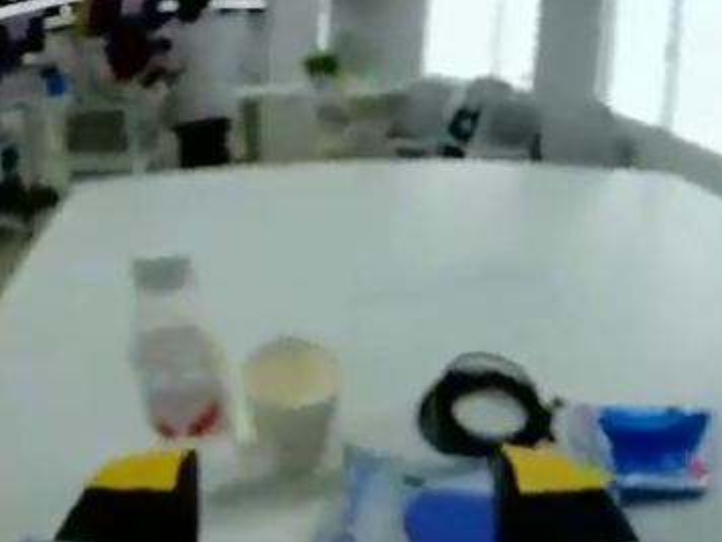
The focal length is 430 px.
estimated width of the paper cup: 5 cm
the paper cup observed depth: 28 cm
